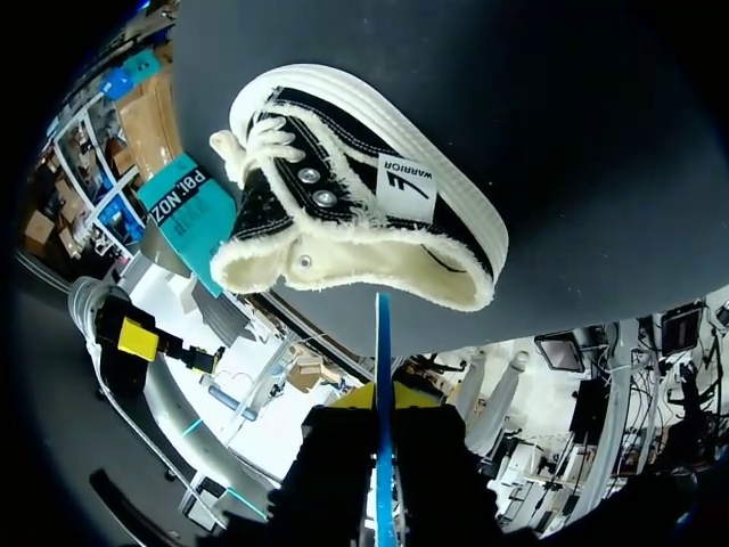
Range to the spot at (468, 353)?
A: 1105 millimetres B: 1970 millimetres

B

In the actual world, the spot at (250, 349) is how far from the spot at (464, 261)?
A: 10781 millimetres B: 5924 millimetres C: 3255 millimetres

C

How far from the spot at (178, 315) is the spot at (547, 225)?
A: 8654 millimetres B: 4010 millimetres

B

